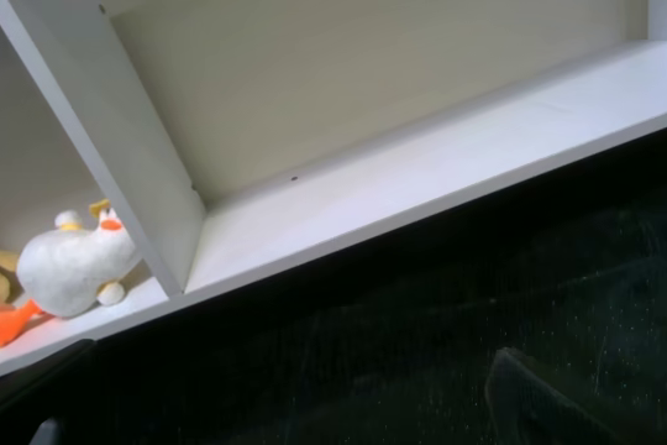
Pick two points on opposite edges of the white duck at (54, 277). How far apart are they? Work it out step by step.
Real span ≈ 7.5 cm
Edge pixels: (39, 235), (69, 316)
Span in pixels = √((69 - 39)² + (316 - 235)²) = 86 px
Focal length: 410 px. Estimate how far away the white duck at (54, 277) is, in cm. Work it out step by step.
Distance from the camera = focal length × real span / span in pixels = 410 × 7.5 / 86 = 35.8 cm
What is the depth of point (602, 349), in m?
0.252
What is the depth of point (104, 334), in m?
0.329
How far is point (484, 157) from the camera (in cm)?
33.3
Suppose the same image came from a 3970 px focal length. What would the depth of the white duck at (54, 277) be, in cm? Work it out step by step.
Distance from the camera = focal length × real span / span in pixels = 3970 × 7.5 / 86 = 346.2 cm
